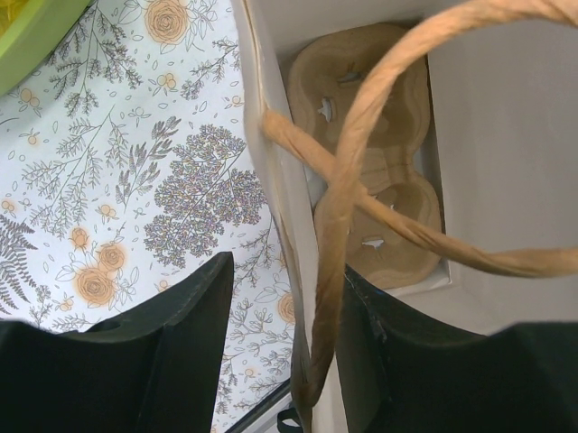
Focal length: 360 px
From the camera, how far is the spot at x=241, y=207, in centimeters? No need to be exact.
35 cm
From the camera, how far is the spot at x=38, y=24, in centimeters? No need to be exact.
27 cm
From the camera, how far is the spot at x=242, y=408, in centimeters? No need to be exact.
41 cm
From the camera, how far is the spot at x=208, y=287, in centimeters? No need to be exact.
10 cm
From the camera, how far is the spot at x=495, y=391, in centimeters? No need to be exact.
4 cm
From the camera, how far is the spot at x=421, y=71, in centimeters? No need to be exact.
27 cm
